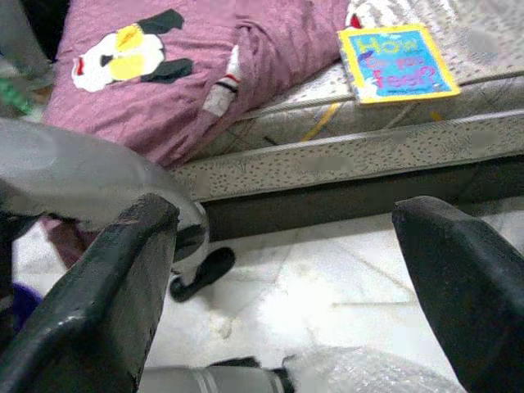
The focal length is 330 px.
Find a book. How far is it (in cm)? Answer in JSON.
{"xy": [395, 63], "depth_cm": 56.8}
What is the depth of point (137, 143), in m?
0.521
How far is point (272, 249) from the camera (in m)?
0.867
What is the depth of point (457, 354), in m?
0.074
